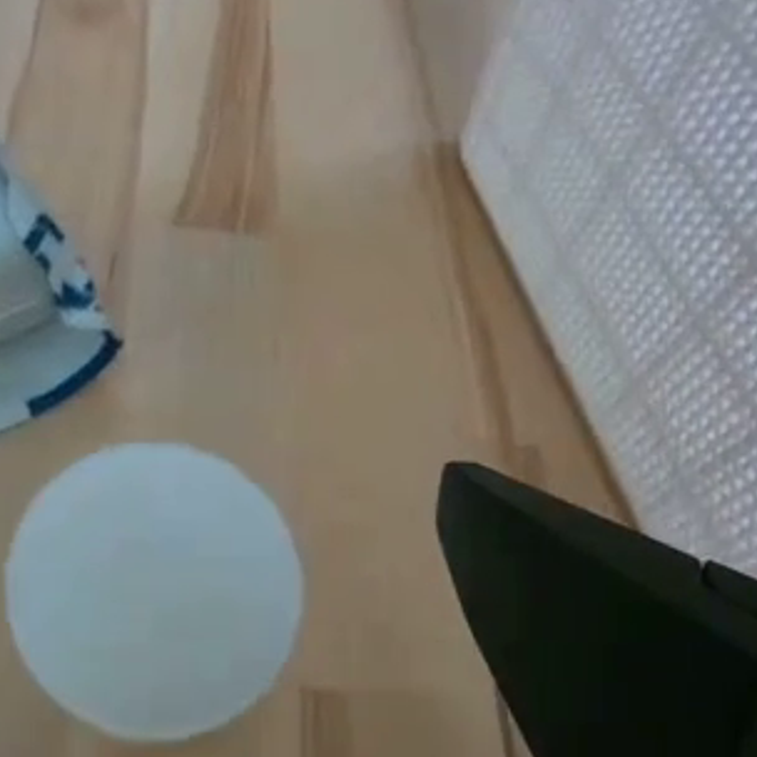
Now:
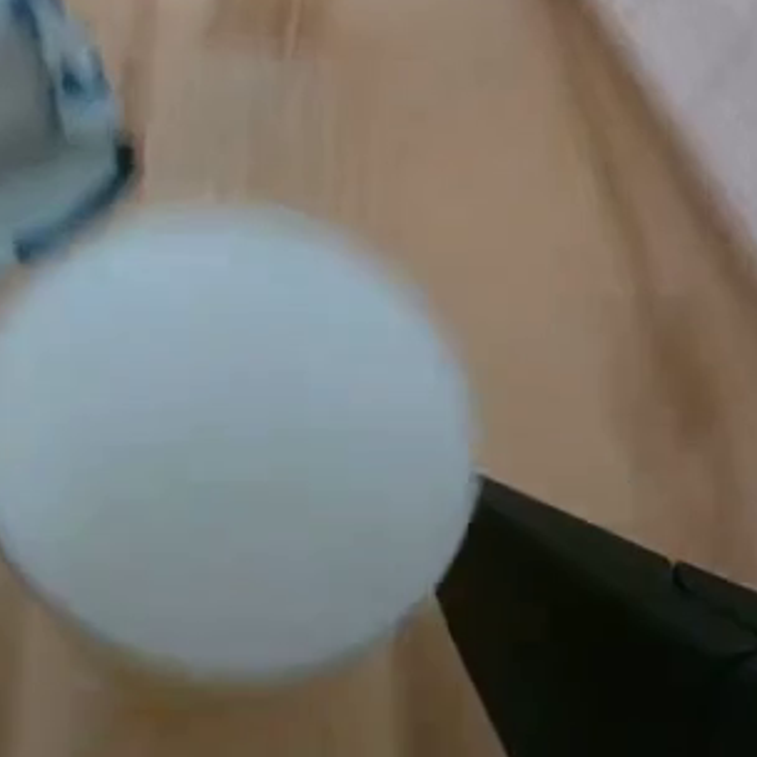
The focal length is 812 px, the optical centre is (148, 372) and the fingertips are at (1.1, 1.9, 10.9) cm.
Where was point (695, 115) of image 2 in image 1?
[544, 294]
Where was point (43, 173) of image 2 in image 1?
[48, 351]
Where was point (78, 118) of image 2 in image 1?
[75, 318]
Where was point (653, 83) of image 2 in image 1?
[516, 261]
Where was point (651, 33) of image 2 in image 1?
[512, 223]
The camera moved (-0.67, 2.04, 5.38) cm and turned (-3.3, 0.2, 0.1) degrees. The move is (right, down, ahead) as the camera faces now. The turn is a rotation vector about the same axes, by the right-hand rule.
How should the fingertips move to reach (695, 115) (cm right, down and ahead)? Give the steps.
In image 1: (544, 294)
Lens distortion: small
Without the rotation = (544, 294) rotated by (3.3, -0.2, -0.1) degrees = (543, 246)
Parallax in x = 543 - 695 = -152 px
Pixels from centre = 543 - 148 = 395 px
Depth = (focal length * move right - pixels from centre * move ahead) / parallax = (812 * (-0.67) - 395 * 5.38) / (-152) = (-544.04 - 2125.1) / (-152) = -2669.14 / (-152) = 17.6 cm
Right of the camera = (x - centre x) * depth / focal length = (695 - 148) * 17.6 / 812 = 11.9 cm
Down from the camera = (y - centre y) * depth / focal length = (115 - 372) * 17.6 / 812 = -5.6 cm
Offset = (right, down, depth) - fingertips = (11.9, -5.6, 17.6) - (1.1, 1.9, 10.9) = (10.8, -7.5, 6.7) cm
Between the fingers? no
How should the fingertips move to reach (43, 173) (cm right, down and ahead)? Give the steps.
In image 1: (48, 351)
Lens distortion: small
Without the rotation = (48, 351) rotated by (3.3, -0.2, -0.1) degrees = (45, 304)
Parallax in y = 304 - 173 = 131 px
Pixels from centre = 304 - 372 = -68 px
Depth = (focal length * move down - pixels from centre * move ahead) / parallax = (812 * 2.04 - (-68) * 5.38) / 131 = (1656.48 - (-365.84)) / 131 = 2022.32 / 131 = 15.4 cm
Right of the camera = (x - centre x) * depth / focal length = (43 - 148) * 15.4 / 812 = -2.0 cm
Down from the camera = (y - centre y) * depth / focal length = (173 - 372) * 15.4 / 812 = -3.8 cm
Offset = (right, down, depth) - fingertips = (-2.0, -3.8, 15.4) - (1.1, 1.9, 10.9) = (-3.1, -5.7, 4.5) cm
Between the fingers? no
